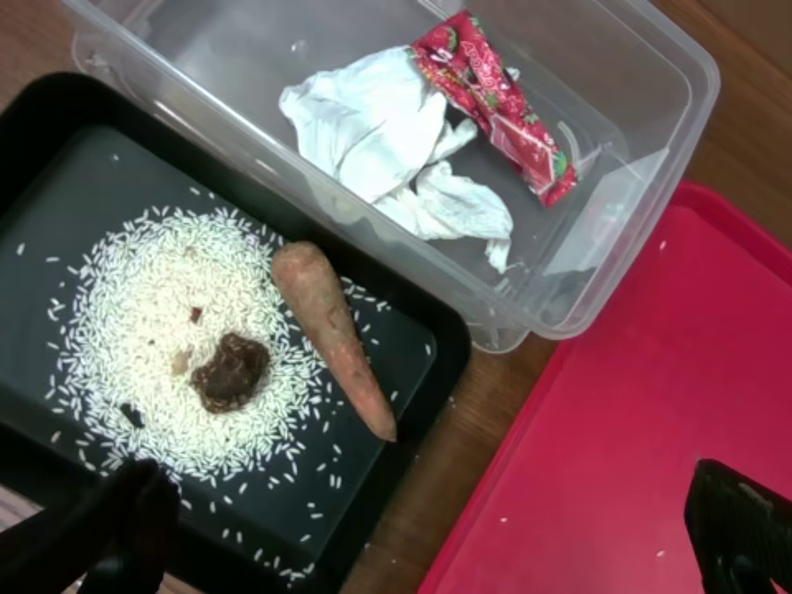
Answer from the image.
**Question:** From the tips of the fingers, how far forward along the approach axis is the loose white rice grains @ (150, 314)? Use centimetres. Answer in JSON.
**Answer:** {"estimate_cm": 19.4}

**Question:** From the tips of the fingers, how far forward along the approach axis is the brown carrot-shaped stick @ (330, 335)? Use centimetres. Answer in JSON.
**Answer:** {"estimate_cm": 18.7}

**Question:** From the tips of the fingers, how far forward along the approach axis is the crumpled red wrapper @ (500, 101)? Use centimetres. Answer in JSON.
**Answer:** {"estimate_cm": 28.9}

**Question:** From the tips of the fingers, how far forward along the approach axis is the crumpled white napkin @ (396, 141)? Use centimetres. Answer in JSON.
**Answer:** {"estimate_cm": 26.4}

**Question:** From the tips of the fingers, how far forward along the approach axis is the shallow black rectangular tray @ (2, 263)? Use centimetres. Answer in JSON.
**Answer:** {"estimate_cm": 19.4}

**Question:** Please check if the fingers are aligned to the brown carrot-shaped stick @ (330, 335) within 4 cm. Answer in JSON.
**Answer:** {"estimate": false}

